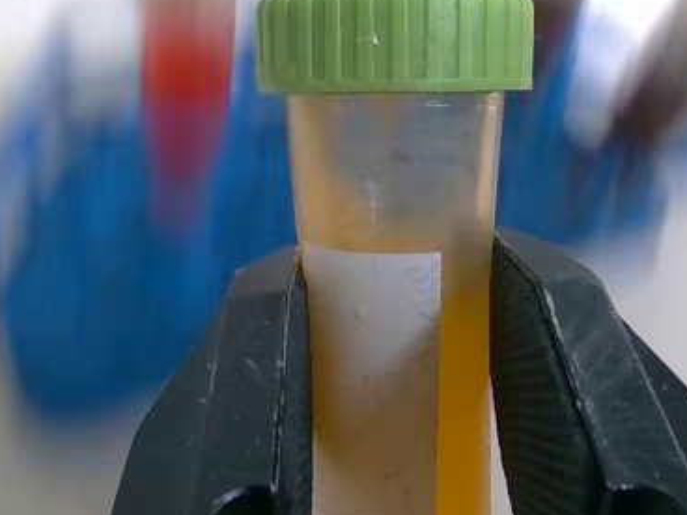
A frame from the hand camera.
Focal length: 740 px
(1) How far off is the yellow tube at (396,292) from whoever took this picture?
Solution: Approximately 84 mm.
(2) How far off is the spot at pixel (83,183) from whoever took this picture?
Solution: Approximately 210 mm.
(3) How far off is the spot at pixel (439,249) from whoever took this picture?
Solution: Approximately 84 mm.
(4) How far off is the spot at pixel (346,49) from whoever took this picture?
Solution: Approximately 77 mm.
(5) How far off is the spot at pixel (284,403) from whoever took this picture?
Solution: Approximately 67 mm.
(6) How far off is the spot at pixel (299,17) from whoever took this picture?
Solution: Approximately 78 mm.
